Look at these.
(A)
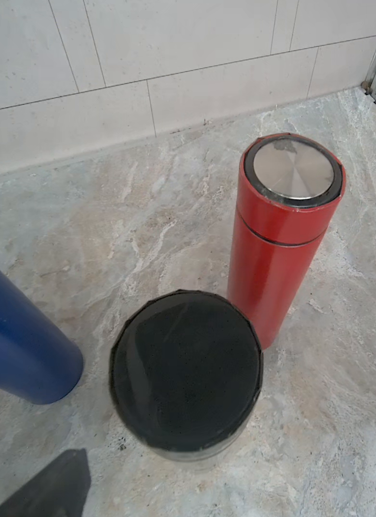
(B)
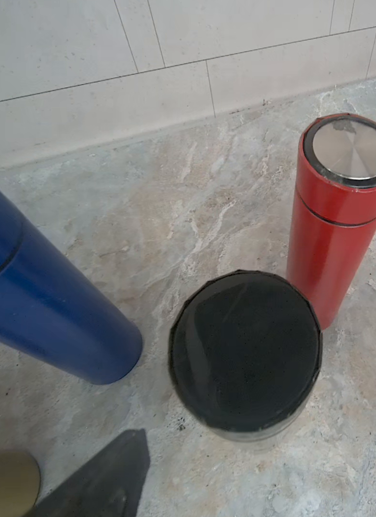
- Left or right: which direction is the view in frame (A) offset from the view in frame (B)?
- Right.
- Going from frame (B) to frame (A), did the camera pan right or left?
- Right.
